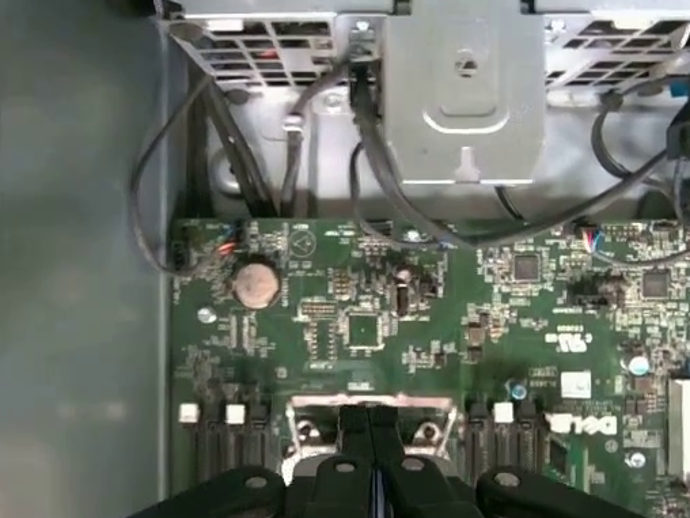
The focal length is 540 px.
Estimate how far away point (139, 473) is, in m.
0.219
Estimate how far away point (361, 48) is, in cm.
19.0
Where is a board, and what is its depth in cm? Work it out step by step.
Position in the image: (457, 333)
Edge pixels: (172, 343), (671, 385)
Apparent size = √((671 − 172)² + (385 − 343)²) = 501 px
Physical size ≈ 22.9 cm
Distance = focal length × physical size / apparent size = 540 × 22.9 / 501 = 24.7 cm
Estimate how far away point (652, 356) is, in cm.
24.2
